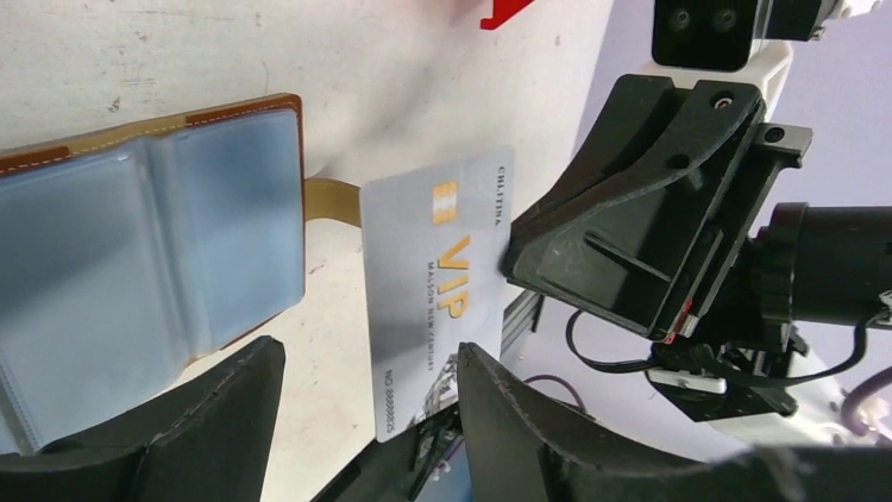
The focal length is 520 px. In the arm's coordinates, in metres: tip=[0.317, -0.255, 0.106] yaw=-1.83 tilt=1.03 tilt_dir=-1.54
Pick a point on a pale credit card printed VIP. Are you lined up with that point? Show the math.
Pale credit card printed VIP: pixel (434, 211)
Going straight down, the gripper lands at: (367, 350)
Gap right in the image: about 0.022 m
Gap up in the image: about 0.038 m
Image right, in the arm's axes = (cos(yaw), sin(yaw)) = (cos(-1.83), sin(-1.83)) = (-0.256, -0.967)
Image up, in the arm's axes = (-sin(yaw), cos(yaw)) = (0.967, -0.256)
Move = gap right * image right + gap up * image up = 0.022 * (-0.256, -0.967) + 0.038 * (0.967, -0.256) = (0.031, -0.031) m
New position = tip + move = (0.317, -0.255) + (0.031, -0.031) = (0.348, -0.286) m
Length of the move = sqrt(0.031^2 + (-0.031)^2) = 0.044 m
Lined up (within 0.02 m)? 0.044 >= 0.02, so no
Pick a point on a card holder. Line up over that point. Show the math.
Card holder: pixel (95, 267)
Going straight down, the gripper lands at: (367, 350)
Gap right in the image: about -0.026 m
Gap up in the image: about 0.012 m
Image right, in the arm's axes = (cos(yaw), sin(yaw)) = (cos(-1.83), sin(-1.83)) = (-0.256, -0.967)
Image up, in the arm's axes = (-sin(yaw), cos(yaw)) = (0.967, -0.256)
Move = gap right * image right + gap up * image up = -0.026 * (-0.256, -0.967) + 0.012 * (0.967, -0.256) = (0.018, 0.022) m
New position = tip + move = (0.317, -0.255) + (0.018, 0.022) = (0.335, -0.233) m
Length of the move = sqrt(0.018^2 + 0.022^2) = 0.028 m
Lined up to begin with (within 0.02 m)? 0.028 >= 0.02, so no
